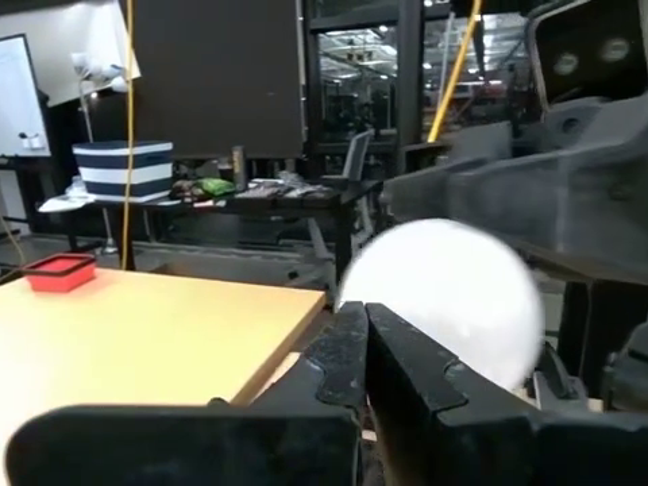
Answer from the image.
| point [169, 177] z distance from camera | 205.7 centimeters |
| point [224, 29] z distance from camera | 315.4 centimeters |
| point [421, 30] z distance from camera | 72.4 centimeters |
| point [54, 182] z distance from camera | 342.7 centimeters |
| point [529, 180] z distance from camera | 12.9 centimeters |
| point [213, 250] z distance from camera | 347.0 centimeters |
